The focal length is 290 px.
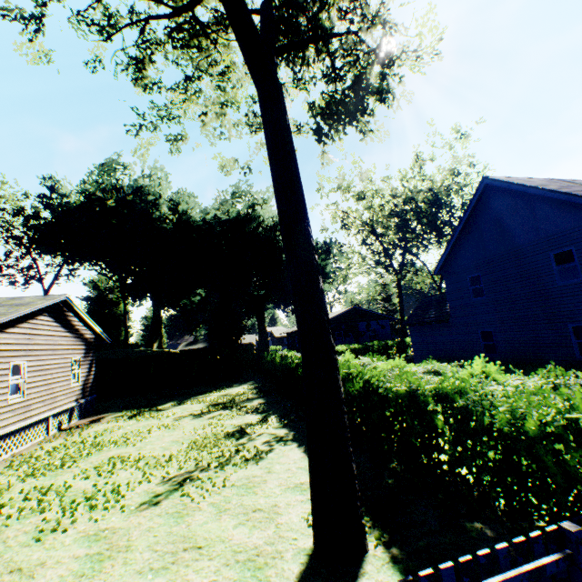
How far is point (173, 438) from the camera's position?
1114 cm

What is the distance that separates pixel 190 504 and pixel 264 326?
40.1 meters

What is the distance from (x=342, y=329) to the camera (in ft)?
127

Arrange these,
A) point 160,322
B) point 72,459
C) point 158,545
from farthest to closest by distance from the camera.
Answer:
point 160,322, point 72,459, point 158,545

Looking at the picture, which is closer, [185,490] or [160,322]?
[185,490]

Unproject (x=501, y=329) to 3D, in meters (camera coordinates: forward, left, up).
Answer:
(17.00, -12.30, -2.26)

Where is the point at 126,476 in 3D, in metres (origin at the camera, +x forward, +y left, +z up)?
(8.07, 4.55, -5.16)

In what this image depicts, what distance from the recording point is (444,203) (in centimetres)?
3919

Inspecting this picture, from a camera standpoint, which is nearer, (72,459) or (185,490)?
(185,490)

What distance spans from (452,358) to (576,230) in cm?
1081

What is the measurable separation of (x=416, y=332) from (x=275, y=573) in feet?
74.9

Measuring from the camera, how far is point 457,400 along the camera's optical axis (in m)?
4.77

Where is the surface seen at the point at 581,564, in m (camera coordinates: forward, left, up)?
(2.60, -2.59, -2.44)

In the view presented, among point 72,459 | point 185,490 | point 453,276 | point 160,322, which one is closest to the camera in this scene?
point 185,490

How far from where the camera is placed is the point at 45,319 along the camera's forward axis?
14008mm

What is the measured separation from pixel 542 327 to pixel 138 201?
46.2 m

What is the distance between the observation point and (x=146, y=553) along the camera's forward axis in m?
4.88

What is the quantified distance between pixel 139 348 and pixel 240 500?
1658 inches

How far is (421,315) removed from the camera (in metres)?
24.4

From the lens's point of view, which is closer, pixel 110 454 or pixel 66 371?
pixel 110 454

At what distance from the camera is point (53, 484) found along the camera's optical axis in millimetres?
8031

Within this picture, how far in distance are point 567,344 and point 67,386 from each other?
25294 millimetres

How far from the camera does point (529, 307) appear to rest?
1540 centimetres
